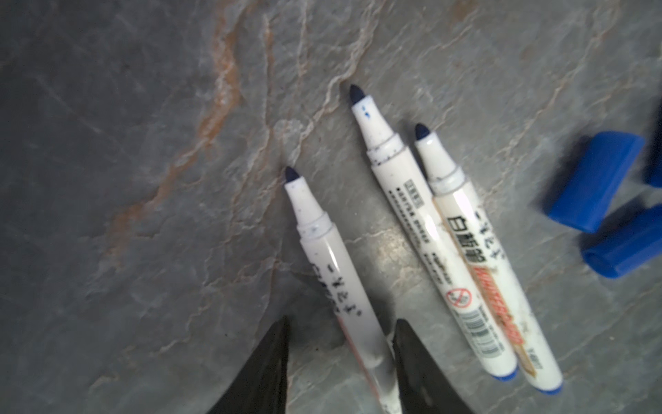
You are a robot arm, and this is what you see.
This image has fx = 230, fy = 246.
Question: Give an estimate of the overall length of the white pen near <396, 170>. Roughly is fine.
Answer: about 0.13m

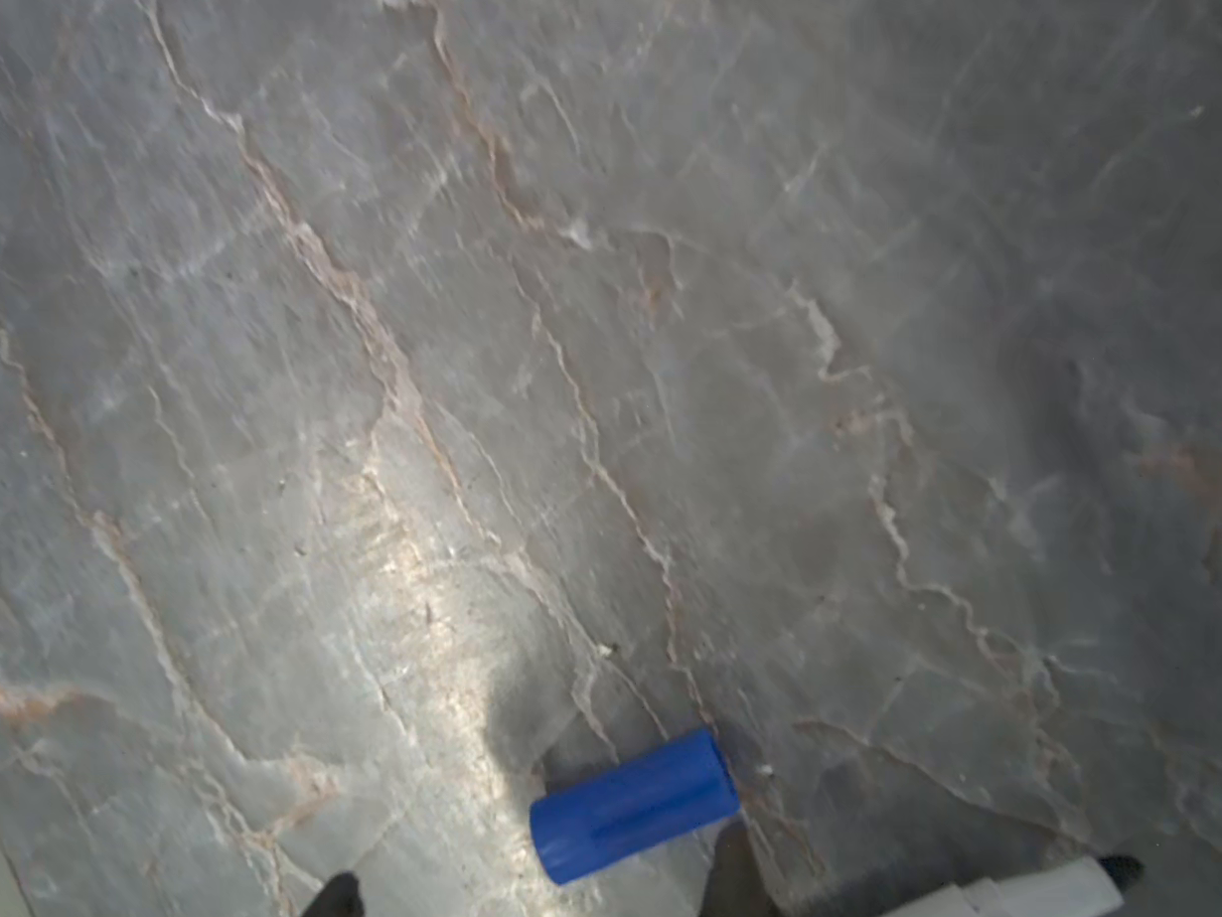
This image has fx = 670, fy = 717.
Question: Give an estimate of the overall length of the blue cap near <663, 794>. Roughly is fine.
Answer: about 0.03m

